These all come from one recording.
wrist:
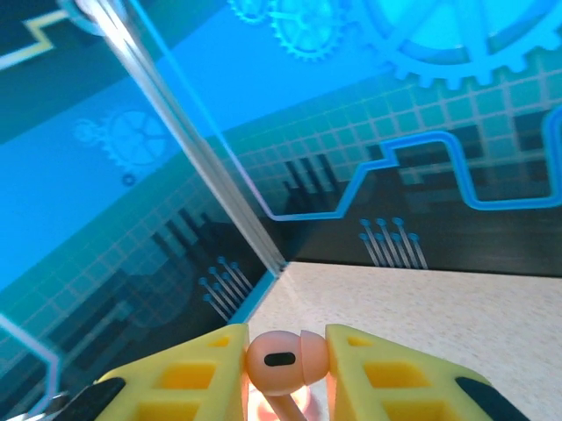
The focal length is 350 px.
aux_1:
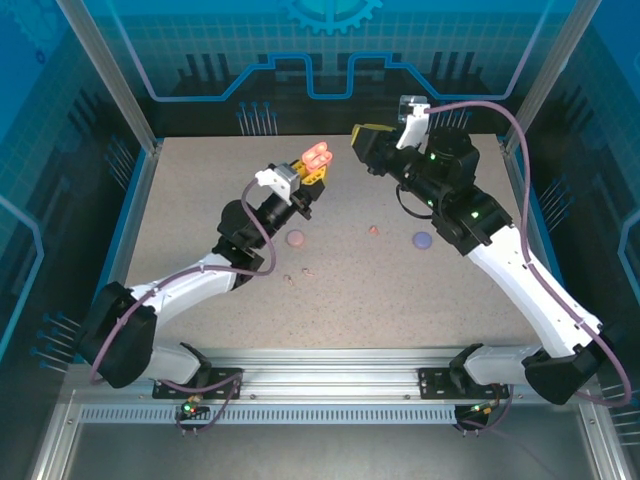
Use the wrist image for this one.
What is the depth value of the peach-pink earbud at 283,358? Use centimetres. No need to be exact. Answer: 8
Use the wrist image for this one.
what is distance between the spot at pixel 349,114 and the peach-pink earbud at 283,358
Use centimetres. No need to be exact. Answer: 54
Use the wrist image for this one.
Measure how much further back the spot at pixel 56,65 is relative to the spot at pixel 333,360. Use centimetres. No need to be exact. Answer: 56
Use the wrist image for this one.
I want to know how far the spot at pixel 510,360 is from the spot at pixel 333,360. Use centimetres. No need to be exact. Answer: 54
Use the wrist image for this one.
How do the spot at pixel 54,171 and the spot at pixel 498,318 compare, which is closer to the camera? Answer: spot at pixel 498,318
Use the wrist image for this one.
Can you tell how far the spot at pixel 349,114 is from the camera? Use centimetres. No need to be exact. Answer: 57
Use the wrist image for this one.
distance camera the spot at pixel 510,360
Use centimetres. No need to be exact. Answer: 49
